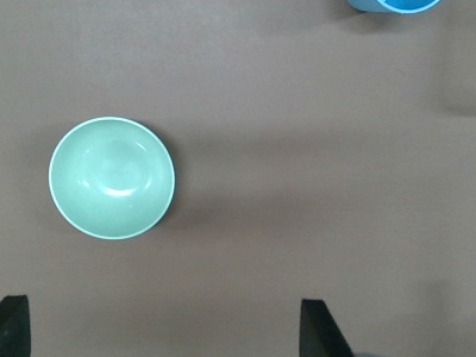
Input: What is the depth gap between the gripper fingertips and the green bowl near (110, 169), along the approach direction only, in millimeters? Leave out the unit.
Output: 377
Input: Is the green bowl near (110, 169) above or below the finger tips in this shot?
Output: above
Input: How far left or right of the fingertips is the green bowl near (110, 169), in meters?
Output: 0.090 left
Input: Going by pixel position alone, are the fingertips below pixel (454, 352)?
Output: no
